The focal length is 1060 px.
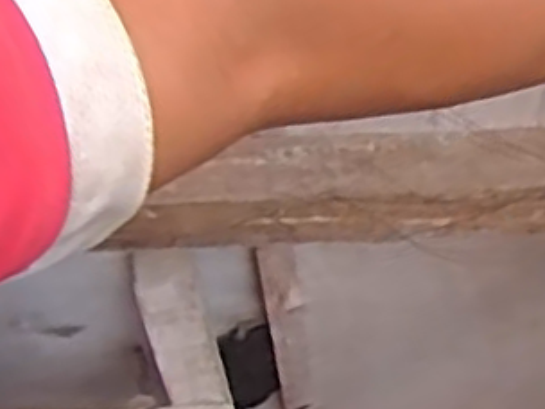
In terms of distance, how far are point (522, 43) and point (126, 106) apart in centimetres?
12.1

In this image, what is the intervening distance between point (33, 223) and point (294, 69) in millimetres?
92

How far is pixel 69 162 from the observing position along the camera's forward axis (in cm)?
27.7

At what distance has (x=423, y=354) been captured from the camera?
862mm

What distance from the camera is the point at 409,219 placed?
22.62 inches

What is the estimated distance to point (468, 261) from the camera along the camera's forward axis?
2.289 feet

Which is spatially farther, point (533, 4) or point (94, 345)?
point (94, 345)

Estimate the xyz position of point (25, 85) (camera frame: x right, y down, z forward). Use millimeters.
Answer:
(-62, -30, 271)

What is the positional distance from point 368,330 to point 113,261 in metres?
0.200

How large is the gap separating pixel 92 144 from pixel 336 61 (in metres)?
0.083

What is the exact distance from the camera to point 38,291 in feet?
2.649

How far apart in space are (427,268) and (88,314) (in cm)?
28.4

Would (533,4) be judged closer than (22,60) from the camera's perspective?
No

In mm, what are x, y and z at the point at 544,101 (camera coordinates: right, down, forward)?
(143, -54, 551)

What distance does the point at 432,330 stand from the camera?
32.28 inches

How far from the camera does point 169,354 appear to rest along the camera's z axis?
0.723m

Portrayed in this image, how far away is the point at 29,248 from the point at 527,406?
814 mm

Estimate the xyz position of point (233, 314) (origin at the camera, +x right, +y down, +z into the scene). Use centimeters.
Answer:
(-3.0, 8.7, 84.5)

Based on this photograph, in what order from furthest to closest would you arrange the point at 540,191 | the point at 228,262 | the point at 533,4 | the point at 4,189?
the point at 228,262 > the point at 540,191 > the point at 533,4 > the point at 4,189

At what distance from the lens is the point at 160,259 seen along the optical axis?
65.6cm

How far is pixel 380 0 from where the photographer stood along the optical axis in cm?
30.3

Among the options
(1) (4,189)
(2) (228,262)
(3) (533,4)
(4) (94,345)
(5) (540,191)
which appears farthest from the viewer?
(4) (94,345)

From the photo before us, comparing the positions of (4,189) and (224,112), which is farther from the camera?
(224,112)
